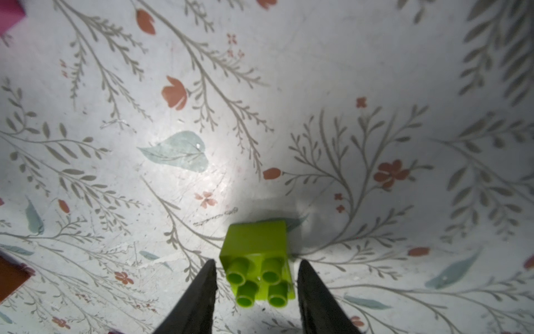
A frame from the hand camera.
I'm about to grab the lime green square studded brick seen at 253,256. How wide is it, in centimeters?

3.0 centimetres

